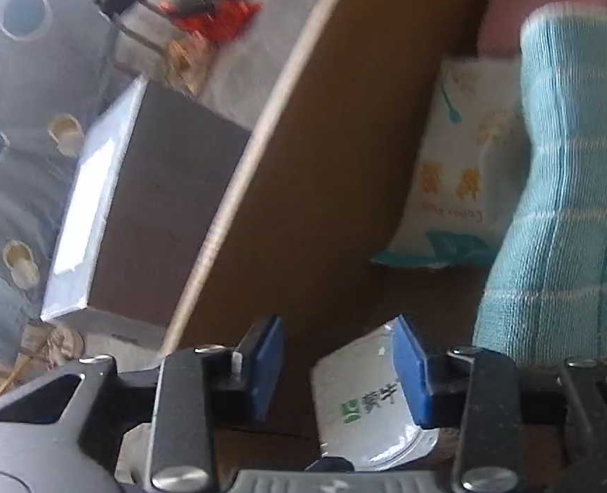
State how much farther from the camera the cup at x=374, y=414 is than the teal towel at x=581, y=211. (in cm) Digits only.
3

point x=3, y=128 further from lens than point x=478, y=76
Yes.

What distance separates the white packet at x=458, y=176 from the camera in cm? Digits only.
28

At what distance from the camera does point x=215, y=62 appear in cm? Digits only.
205

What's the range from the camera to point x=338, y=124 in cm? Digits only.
30

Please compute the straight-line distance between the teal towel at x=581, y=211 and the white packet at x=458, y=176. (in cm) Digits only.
9

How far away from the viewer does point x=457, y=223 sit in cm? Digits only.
27

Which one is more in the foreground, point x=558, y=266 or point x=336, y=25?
point x=558, y=266

